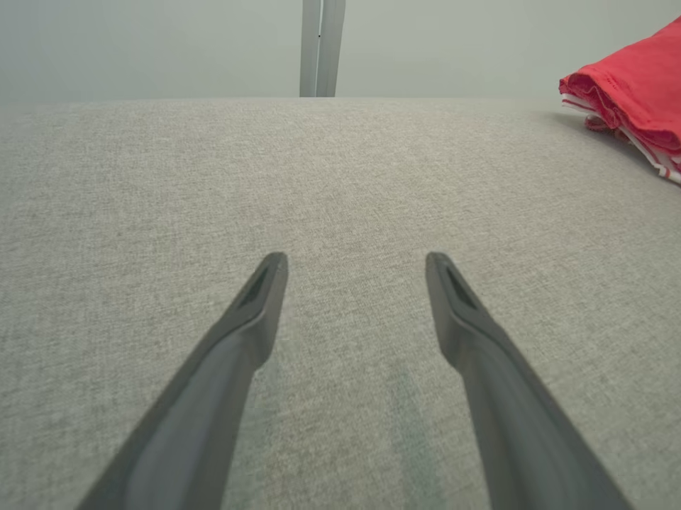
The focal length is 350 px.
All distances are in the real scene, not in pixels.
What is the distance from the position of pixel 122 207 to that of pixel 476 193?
0.209 m

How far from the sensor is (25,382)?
0.110 meters

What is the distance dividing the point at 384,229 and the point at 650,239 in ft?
0.624

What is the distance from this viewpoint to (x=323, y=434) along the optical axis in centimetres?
11.3

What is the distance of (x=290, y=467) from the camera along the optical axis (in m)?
0.106

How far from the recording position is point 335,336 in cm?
13.7

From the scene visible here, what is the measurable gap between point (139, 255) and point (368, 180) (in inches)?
5.31

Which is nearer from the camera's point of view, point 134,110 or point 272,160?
point 272,160

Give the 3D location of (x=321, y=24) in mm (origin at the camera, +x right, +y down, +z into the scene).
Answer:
(-33, -400, 580)

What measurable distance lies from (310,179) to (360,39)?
54.1 cm

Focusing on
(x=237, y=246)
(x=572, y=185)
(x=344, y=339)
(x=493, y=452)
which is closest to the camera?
(x=493, y=452)

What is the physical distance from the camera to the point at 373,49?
641 millimetres

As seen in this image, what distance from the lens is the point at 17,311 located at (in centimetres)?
12.6

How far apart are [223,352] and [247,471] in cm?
5.5

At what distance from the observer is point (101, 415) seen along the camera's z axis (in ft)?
0.351

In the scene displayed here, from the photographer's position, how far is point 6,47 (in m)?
0.439

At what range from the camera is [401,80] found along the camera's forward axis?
2.306 feet

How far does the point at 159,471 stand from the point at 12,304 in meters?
0.122

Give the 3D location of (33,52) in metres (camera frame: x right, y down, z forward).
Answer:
(-0.428, -0.282, 0.454)

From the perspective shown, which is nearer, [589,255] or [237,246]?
[237,246]

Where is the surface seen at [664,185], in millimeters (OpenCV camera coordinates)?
(293, -62, 297)

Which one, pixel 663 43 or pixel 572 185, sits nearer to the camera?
pixel 572 185

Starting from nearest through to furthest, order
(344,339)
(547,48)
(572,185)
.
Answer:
(344,339) → (572,185) → (547,48)
